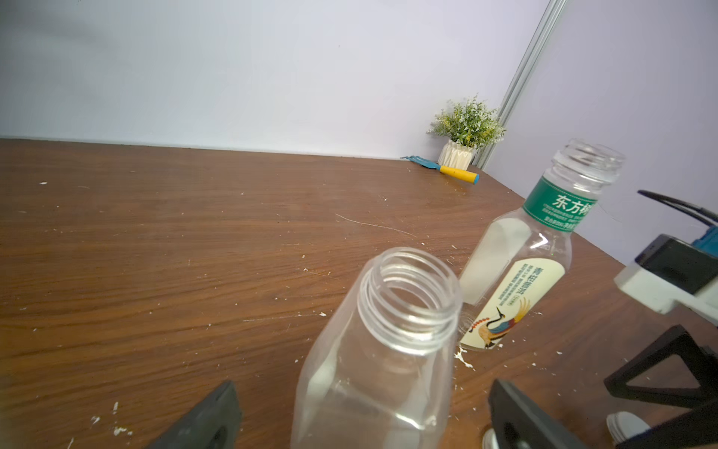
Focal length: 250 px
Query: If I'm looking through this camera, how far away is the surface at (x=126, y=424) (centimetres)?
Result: 16.8
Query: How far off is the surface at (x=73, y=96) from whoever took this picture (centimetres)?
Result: 41.9
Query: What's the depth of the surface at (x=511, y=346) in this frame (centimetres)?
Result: 29.4
